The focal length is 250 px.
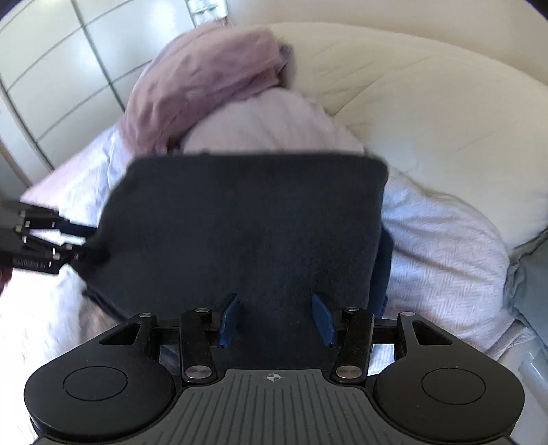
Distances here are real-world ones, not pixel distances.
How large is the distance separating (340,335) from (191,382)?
0.178 feet

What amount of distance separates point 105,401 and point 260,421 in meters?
0.037

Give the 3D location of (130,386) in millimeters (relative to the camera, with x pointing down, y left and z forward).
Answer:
(37, 36, 47)

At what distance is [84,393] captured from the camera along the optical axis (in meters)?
0.039

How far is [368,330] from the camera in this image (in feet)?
0.239

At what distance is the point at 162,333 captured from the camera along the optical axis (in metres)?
0.076

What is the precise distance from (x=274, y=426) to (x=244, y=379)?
1.5 centimetres

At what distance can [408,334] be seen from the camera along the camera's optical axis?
0.067m

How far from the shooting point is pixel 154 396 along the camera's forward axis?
1.84 inches

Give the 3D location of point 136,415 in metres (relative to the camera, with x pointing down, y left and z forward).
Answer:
(0.039, 0.031, 0.040)

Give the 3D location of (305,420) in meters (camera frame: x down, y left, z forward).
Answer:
(0.039, -0.006, 0.043)

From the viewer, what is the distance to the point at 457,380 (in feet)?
0.153

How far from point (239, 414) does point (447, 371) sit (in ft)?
0.179

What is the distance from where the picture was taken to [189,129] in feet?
1.641

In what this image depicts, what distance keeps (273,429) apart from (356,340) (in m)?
0.037

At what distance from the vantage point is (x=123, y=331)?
6.8cm

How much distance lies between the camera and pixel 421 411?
41 millimetres

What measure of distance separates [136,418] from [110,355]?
0.022 m
